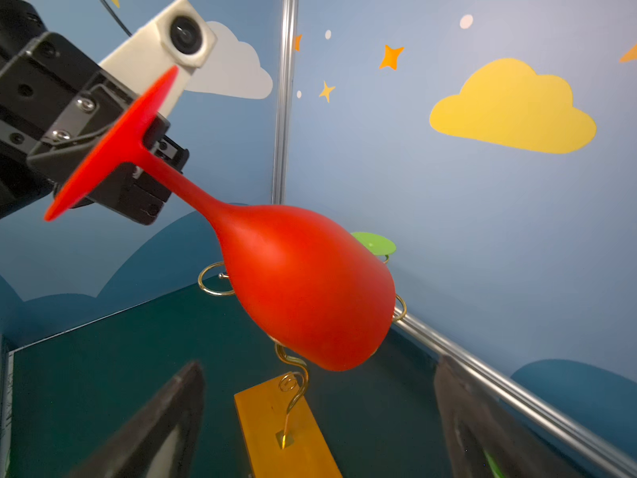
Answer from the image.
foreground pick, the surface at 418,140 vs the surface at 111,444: surface at 111,444
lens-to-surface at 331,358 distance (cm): 14.6
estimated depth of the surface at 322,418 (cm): 52.9
